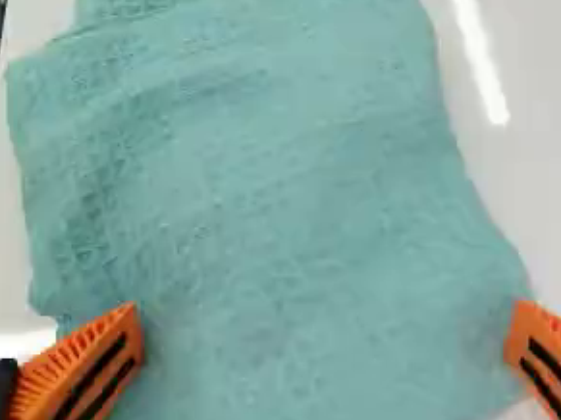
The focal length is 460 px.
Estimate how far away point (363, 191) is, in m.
0.185
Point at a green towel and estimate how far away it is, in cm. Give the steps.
Location: (245, 172)
Edges: (31, 301), (484, 213)
Span in pixels = √((484 − 31)² + (301 − 213)²) = 461 px
True span ≈ 18.0 cm
Depth = focal length × true span ÷ span in pixels = 460 × 18.0 ÷ 461 = 18.0 cm
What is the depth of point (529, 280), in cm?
18.3
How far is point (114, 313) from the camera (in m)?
0.161
